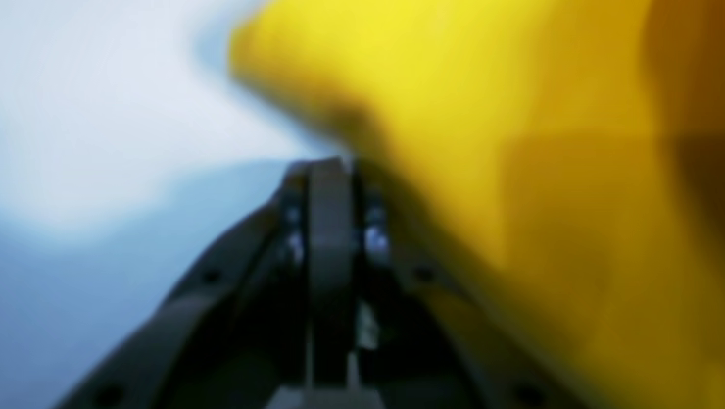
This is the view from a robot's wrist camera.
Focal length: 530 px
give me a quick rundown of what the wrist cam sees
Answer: A dark gripper comes up from the bottom of the frame toward a big yellow item on the right. The background is a plain pale blue-white surface with some shadow on it. Everything is quite blurry.
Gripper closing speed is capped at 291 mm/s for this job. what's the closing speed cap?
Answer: 291 mm/s
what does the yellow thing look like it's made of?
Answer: It looks like soft fabric, though the blur makes it hard to be certain.
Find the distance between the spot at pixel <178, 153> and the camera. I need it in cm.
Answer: 11.4 cm from the camera.
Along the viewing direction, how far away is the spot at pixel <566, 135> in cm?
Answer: About 12.4 cm.
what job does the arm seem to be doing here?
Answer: Probably gripping or handling a soft yellow item
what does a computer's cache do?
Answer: It keeps recently or often used data close by so it can be accessed faster.
